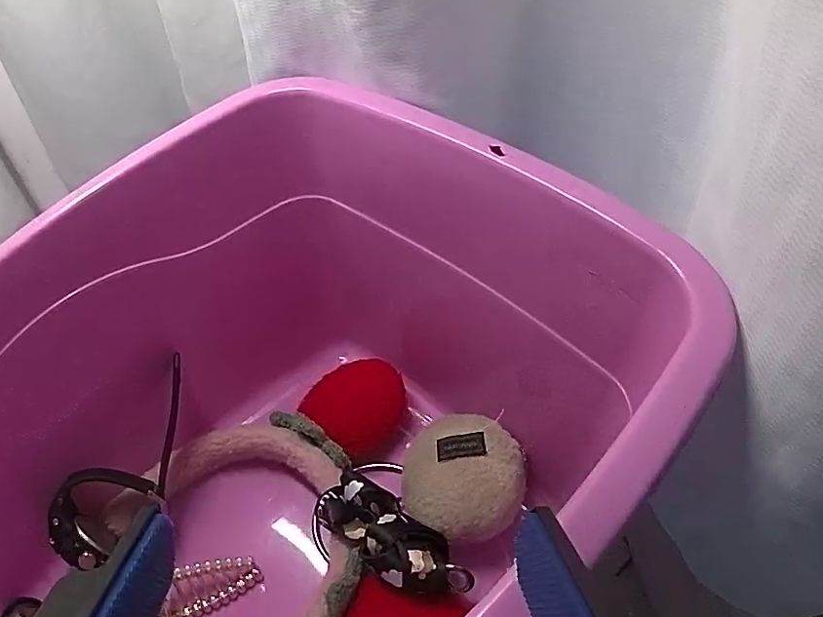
Prompt: To place the beige plush charm at (464, 469) at the pink plastic basin at (306, 226), which direction across the image would it travel, left or right?
[a] right [b] left
Response: [b]

Prompt: Would the beige plush charm at (464, 469) be too wide for fingers opened to 100 millimeters?
[a] Yes [b] No
Response: [b]

Prompt: Which vertical direction in the frame gets the pink plastic basin at (306, 226) over to the beige plush charm at (464, 469)?
[a] up [b] down
Response: [b]

